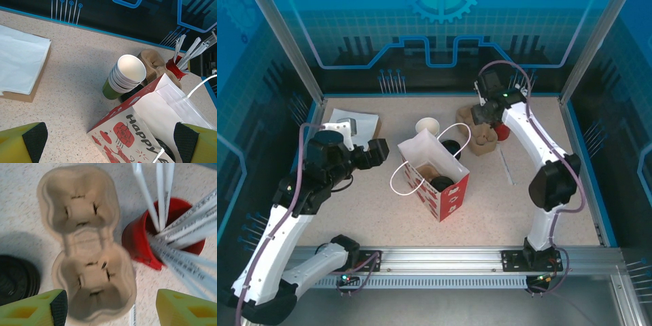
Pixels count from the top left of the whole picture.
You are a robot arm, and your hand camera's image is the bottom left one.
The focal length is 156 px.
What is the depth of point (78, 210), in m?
0.25
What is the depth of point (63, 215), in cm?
23.2
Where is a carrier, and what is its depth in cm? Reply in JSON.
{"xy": [86, 245], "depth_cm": 20.4}
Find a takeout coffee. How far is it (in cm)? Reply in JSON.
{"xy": [4, 281], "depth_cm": 23.6}
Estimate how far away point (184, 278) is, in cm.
17.4
